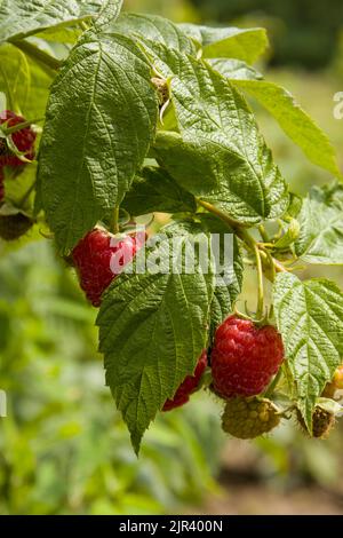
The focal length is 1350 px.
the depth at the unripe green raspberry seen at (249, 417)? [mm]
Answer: Roughly 383 millimeters.
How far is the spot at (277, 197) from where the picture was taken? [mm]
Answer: The camera is 377 millimeters from the spot at (277, 197).
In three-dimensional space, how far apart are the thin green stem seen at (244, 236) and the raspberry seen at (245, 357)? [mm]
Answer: Looks like 34 millimeters.
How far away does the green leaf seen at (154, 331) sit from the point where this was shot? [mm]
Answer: Approximately 354 millimeters.
